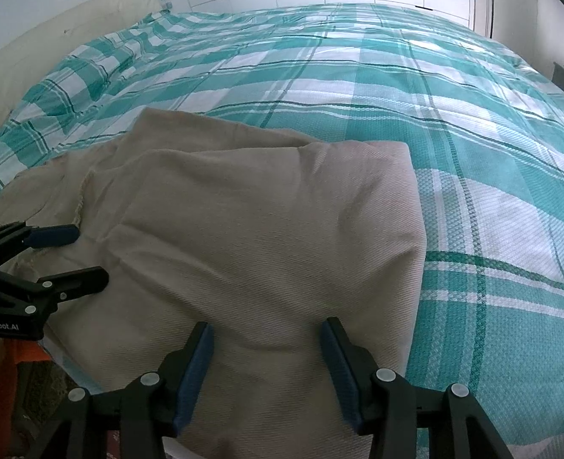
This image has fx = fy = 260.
[INFO] the spot at x=142, y=114 depth: 26 cm
[INFO] camera-to-spot at x=176, y=215 distance: 15 cm
[INFO] distance the spot at x=277, y=301 to the spot at x=130, y=117: 44 cm
[INFO] camera-to-spot at x=130, y=117 distance: 37 cm
[INFO] more remote of the spot at x=326, y=85 and the spot at x=277, y=301: The spot at x=326, y=85
[INFO] true distance the spot at x=220, y=174 to the spot at x=142, y=114: 19 cm
[INFO] range to the spot at x=220, y=174: 16 cm
[INFO] the spot at x=176, y=215–the spot at x=94, y=396 distance: 11 cm
